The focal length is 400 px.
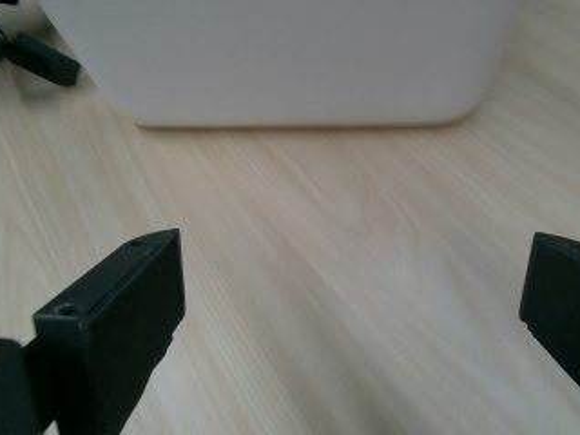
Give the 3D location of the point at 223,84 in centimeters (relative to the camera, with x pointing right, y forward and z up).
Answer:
(-3.7, 22.4, 7.5)

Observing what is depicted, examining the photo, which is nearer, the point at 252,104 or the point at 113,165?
the point at 252,104

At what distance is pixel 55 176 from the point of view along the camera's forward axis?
0.257m

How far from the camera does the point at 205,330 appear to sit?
0.634 ft

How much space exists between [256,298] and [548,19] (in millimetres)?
312

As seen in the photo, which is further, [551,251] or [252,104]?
[252,104]

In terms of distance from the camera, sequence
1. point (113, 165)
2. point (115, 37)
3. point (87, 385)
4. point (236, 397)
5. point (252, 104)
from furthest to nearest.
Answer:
point (113, 165), point (252, 104), point (115, 37), point (236, 397), point (87, 385)

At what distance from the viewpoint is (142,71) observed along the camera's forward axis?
0.724 ft

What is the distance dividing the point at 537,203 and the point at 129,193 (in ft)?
0.778

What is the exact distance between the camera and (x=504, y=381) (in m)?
0.166

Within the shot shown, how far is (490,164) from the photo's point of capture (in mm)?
229

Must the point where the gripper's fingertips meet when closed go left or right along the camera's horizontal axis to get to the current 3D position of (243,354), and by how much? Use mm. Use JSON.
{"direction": "left", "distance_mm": 37}

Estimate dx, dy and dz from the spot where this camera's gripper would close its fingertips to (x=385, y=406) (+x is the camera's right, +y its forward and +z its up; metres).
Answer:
(0.026, 0.055, -0.075)

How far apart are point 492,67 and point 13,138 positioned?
308mm

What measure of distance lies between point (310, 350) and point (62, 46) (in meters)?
0.325

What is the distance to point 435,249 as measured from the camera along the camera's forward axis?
0.203 meters

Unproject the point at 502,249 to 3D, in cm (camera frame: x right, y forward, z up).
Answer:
(11.2, 19.9, -1.7)

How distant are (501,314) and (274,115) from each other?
16.5 centimetres

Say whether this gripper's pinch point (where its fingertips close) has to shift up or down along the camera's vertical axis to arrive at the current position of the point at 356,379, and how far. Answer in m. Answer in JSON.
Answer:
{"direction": "down", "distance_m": 0.066}

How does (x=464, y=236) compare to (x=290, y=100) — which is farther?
(x=290, y=100)

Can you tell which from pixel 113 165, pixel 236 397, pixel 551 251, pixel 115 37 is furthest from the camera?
pixel 113 165

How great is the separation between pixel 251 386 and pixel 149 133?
0.179 meters

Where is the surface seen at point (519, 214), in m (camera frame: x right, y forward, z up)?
(0.126, 0.209, 0.001)

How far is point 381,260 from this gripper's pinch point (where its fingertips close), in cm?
9.9

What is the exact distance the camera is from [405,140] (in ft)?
0.804

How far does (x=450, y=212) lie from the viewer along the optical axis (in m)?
0.214

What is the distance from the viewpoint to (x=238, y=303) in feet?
0.653
